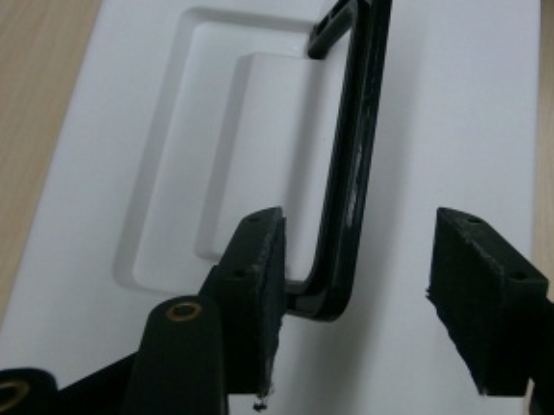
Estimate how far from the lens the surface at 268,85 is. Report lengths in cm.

Its depth is about 16.9 cm.

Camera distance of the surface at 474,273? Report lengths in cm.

Close to 7.6 cm.

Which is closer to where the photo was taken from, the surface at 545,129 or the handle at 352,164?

The handle at 352,164 is in front.

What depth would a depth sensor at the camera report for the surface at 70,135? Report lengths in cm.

Estimated at 17.1 cm.

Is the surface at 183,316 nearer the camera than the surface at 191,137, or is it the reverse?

That would be the surface at 183,316.

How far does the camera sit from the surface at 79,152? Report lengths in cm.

17.0 cm, roughly.

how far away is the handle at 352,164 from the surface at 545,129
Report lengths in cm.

Best guess: 27.5 cm.

